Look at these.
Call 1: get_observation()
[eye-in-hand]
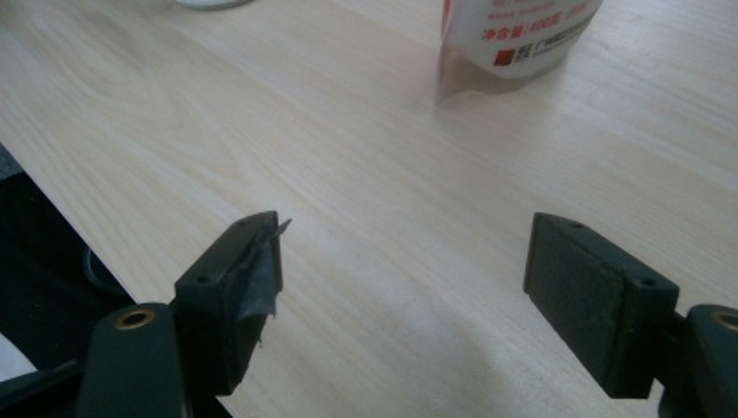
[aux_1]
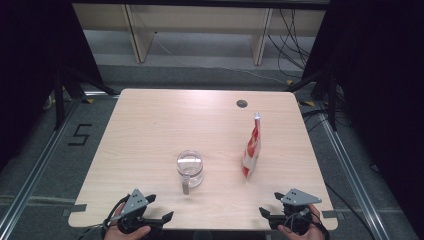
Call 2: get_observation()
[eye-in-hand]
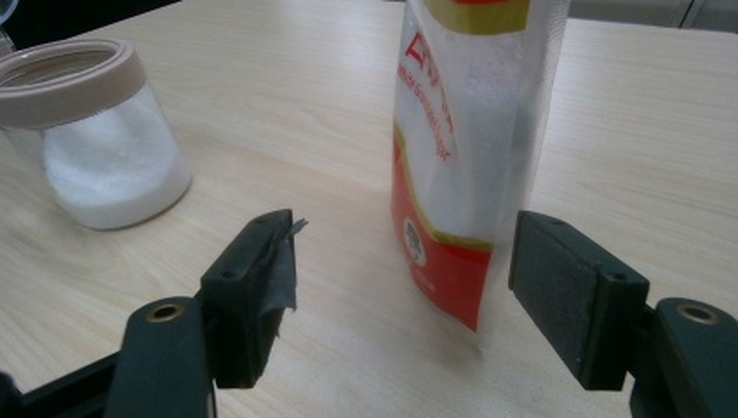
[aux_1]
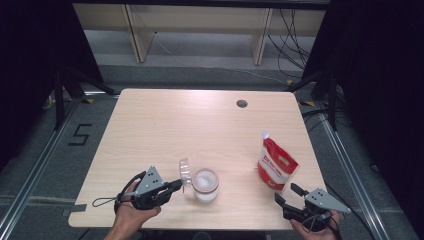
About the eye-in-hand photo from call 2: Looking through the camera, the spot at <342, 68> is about 39.9 centimeters away.
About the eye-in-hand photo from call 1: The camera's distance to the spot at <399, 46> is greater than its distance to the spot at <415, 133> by 3.4 centimeters.
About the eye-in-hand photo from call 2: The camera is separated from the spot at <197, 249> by 22.2 centimeters.
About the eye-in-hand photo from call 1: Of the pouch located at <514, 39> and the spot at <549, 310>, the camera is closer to the spot at <549, 310>.
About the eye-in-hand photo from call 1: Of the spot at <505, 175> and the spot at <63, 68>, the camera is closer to the spot at <505, 175>.
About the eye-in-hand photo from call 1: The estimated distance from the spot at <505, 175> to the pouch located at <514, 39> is 5.8 centimeters.
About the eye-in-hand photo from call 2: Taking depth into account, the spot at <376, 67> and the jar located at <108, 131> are 27.0 centimeters apart.
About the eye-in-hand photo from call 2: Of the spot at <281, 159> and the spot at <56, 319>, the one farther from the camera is the spot at <281, 159>.
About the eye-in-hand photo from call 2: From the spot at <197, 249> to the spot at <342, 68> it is 25.8 centimeters.
